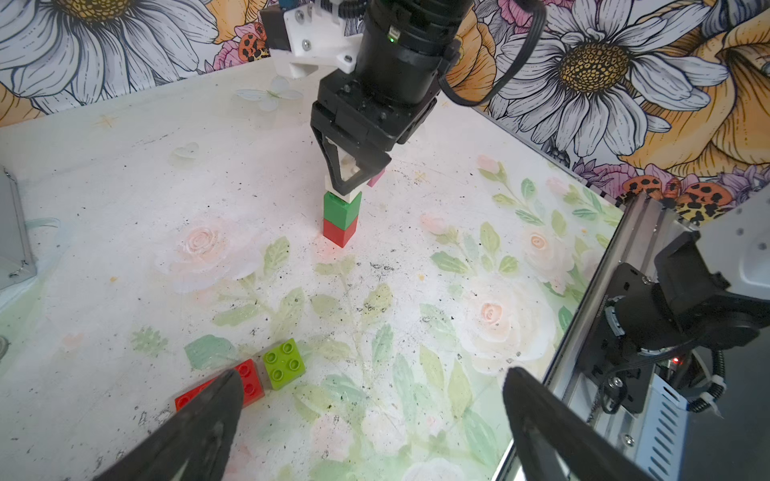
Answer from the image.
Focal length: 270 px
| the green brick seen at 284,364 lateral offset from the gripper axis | 85 mm to the left |
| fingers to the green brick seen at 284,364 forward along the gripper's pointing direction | 109 mm |
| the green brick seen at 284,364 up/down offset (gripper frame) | 128 mm down |
